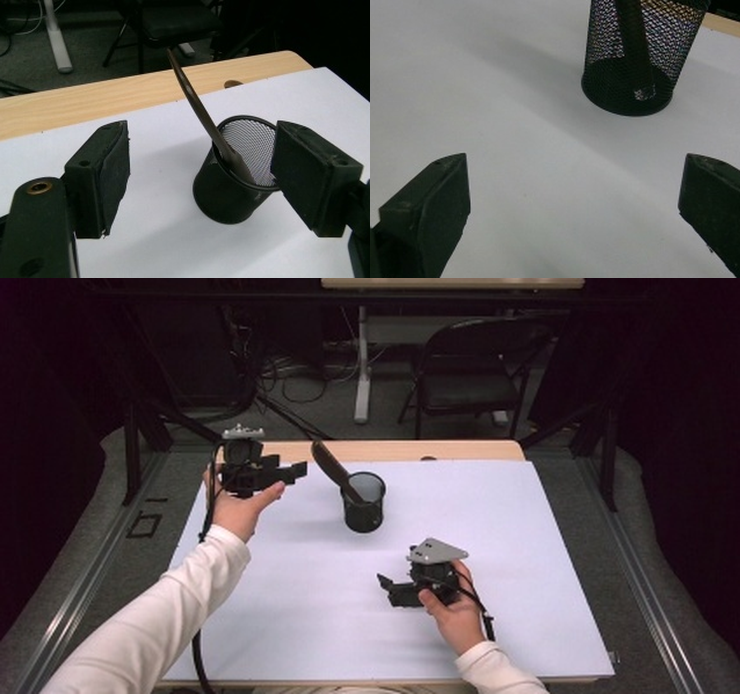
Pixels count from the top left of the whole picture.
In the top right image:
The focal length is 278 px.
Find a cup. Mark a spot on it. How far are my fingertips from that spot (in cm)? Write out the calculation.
Where the fingertips would meet: pixel (571, 167), depth ≈ 11.2 cm
Cup: pixel (641, 56), depth ≈ 19.5 cm
Forward = object depth − fingertip depth = 19.5 − 11.2 = 8.3 cm
Right of the fingertips ≈ 5.6 cm
Down from the fingertips ≈ -7.3 cm
Straight-line distance = √(forward² + right² + down²) = √(8.3² + 5.6² + (-7.3)²) = 12.4 cm
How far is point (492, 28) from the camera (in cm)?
33.3
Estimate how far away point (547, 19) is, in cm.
34.8
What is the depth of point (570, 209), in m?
0.18
